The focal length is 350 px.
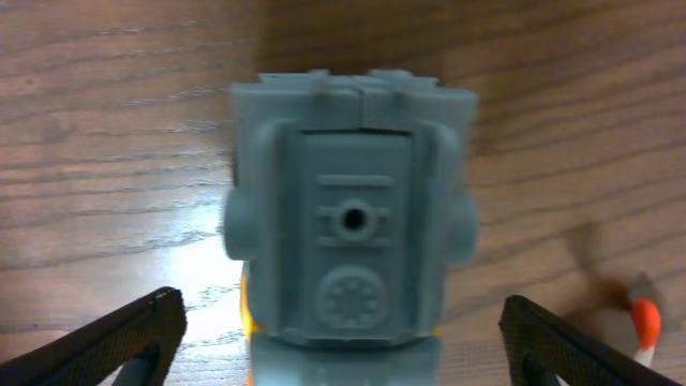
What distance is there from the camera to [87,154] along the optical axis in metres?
0.123

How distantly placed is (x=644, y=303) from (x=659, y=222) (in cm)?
3.4

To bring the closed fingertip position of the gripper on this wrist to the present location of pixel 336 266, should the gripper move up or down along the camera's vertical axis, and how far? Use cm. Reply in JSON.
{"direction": "up", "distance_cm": 2.2}

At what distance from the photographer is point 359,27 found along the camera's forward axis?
11.1 centimetres

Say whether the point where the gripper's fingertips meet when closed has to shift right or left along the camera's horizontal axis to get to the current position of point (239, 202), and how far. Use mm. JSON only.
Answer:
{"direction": "left", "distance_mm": 18}

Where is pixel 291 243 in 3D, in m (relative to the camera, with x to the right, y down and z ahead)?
(-0.009, 0.009, 0.061)

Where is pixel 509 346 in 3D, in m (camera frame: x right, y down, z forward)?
(0.045, 0.041, 0.091)

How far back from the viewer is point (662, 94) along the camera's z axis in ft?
0.396

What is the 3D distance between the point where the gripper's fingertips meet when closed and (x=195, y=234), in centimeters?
7.1

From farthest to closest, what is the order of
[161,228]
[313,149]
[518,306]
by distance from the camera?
[161,228], [518,306], [313,149]

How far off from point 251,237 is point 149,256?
0.098m

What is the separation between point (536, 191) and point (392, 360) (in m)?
0.097

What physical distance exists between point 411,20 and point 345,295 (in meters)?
0.091

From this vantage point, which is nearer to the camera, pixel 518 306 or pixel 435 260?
pixel 435 260

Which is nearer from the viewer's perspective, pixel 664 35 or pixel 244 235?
pixel 244 235

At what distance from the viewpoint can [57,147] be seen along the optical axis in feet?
0.399

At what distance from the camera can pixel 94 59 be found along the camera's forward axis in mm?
112

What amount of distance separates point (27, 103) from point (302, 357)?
0.413 ft

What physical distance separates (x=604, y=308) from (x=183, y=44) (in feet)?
0.649

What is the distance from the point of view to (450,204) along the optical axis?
62mm

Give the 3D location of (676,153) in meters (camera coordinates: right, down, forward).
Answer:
(0.125, -0.014, 0.128)

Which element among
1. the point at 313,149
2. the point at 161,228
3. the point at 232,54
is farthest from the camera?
the point at 161,228

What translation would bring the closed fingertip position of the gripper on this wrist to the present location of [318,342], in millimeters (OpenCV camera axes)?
(-4, -6, -27)

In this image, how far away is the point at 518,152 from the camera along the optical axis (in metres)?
0.127

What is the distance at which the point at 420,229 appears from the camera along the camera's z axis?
60mm

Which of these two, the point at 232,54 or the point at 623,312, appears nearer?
the point at 232,54

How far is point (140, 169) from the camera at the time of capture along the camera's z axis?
0.125m
